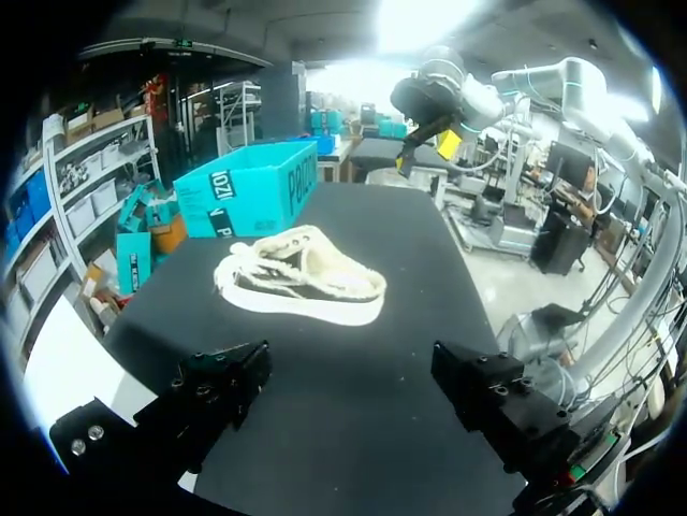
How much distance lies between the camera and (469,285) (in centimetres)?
37.1

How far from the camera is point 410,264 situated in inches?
16.35

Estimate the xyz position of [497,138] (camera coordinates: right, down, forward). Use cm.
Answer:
(237.8, -204.3, 266.2)

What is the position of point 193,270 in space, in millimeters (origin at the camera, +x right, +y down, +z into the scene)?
(-320, 11, 387)

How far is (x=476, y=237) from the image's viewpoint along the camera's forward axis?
182.0 centimetres

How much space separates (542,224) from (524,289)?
2.675ft

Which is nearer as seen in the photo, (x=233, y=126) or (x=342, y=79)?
(x=233, y=126)

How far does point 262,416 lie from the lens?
196 mm

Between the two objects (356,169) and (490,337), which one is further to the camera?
(356,169)

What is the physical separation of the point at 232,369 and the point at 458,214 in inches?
98.27

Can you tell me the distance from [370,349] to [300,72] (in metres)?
1.918

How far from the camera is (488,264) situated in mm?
1644

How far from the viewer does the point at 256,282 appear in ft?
0.954

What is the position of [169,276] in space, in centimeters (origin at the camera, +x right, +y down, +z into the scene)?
(-38.2, 2.5, 36.8)

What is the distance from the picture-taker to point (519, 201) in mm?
1804

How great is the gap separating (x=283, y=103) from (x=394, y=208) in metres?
1.480

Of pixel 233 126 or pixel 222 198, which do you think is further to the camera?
pixel 233 126

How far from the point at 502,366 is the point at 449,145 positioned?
0.894 ft

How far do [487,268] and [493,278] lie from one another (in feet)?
0.433

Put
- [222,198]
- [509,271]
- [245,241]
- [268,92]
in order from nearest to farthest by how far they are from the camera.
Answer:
[222,198]
[245,241]
[268,92]
[509,271]

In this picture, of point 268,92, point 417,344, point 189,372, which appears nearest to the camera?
point 189,372

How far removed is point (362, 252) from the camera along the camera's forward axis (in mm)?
443

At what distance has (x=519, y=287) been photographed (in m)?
1.426
